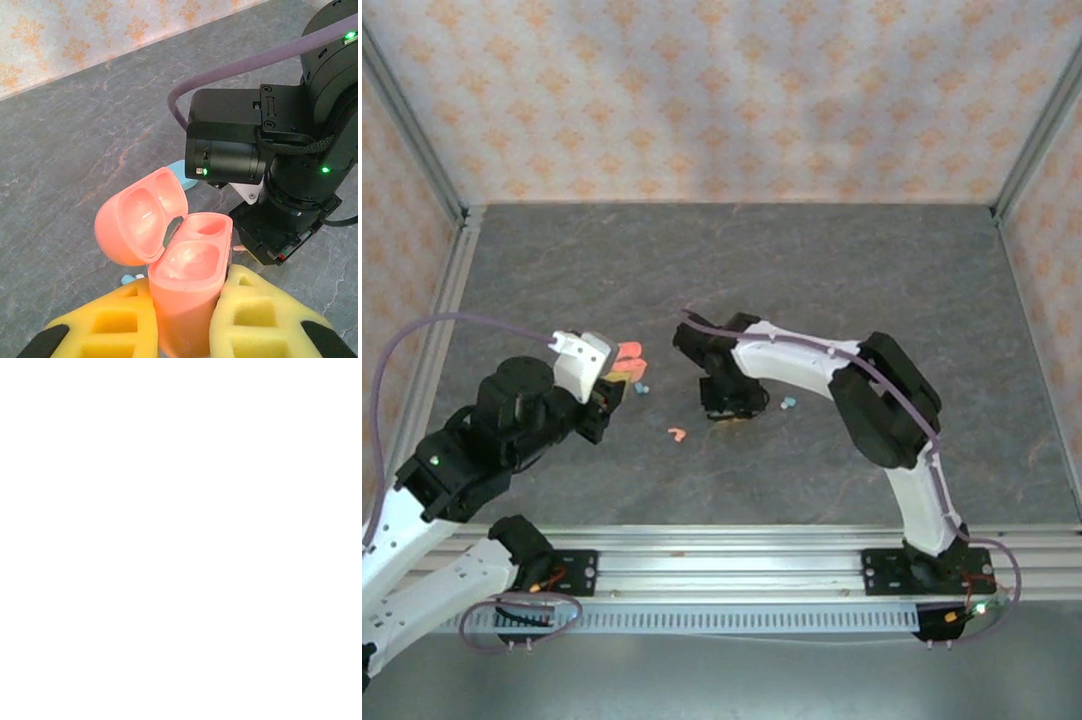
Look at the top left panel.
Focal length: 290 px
The direct distance between the open pink charging case located at [189, 257] and point [264, 16] works out to 80.4cm.
The open pink charging case located at [189, 257] is at a depth of 8.7cm.
Weighing point [264, 16] against point [76, 154] for camera distance, the nearer is point [76, 154].
